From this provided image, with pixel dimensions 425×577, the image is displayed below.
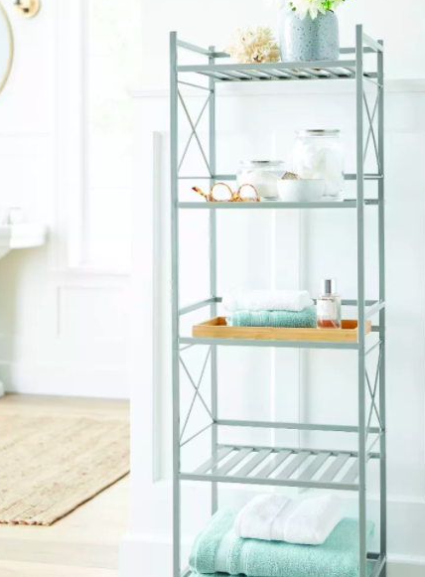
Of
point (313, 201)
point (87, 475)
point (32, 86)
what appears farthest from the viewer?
point (32, 86)

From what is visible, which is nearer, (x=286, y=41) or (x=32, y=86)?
(x=286, y=41)

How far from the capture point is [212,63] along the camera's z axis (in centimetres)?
241

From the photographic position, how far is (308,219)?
2.43m

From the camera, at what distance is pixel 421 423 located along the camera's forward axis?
2.39 meters

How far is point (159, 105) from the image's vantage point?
2.48 meters

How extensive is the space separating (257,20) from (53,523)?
65.2 inches

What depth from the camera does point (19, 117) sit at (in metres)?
5.10

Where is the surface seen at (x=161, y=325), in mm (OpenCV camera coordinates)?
(-130, 93, 2530)

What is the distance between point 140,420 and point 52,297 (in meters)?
2.69

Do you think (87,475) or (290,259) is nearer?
(290,259)

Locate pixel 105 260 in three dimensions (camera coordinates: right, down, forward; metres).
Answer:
(-0.55, -0.14, 5.17)

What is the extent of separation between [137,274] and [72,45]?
9.31ft

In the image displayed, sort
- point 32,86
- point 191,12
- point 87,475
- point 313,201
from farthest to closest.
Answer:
point 32,86 → point 87,475 → point 191,12 → point 313,201

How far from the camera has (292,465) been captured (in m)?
2.30

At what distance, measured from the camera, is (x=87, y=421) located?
4487mm

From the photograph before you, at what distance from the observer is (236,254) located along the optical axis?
2487 millimetres

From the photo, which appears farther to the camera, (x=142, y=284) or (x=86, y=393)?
(x=86, y=393)

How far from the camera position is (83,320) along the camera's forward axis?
511 centimetres

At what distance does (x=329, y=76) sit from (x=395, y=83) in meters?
0.18

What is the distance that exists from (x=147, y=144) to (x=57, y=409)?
2532mm

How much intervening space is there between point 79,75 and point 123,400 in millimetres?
1658

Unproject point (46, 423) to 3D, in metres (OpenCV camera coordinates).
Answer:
(-0.74, 0.60, 4.43)
